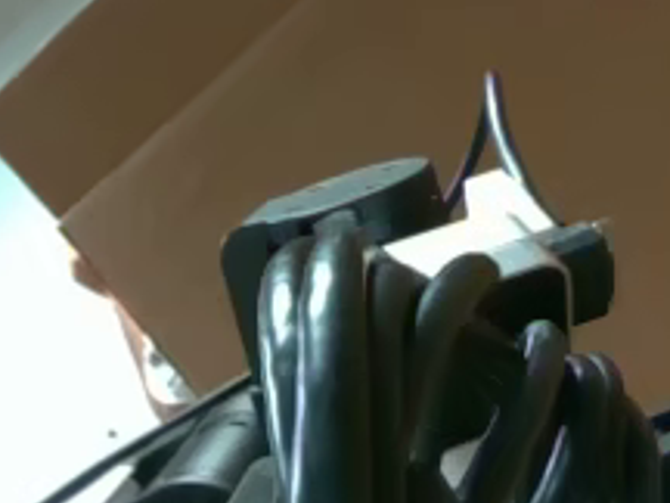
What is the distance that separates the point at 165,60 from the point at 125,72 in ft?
0.141

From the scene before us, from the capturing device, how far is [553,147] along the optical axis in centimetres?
91.7

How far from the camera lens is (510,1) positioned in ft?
2.978

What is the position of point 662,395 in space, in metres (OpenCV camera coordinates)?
(0.303, 0.132, 0.942)

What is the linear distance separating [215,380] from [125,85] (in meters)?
0.301

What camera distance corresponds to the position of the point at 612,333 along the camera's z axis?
933 mm

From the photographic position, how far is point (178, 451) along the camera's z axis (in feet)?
1.111

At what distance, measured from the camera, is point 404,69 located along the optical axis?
3.053ft

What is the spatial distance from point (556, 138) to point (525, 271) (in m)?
0.737

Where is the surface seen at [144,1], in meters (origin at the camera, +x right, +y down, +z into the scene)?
(-0.185, -0.244, 0.963)

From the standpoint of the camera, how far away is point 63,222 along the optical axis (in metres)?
1.013

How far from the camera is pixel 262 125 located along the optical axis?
37.83 inches

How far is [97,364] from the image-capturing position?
8.426 ft

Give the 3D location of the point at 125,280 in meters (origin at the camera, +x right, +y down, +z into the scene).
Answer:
(-0.206, 0.027, 1.009)

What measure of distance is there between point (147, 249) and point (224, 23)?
0.235 m

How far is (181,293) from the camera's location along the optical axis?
3.274ft
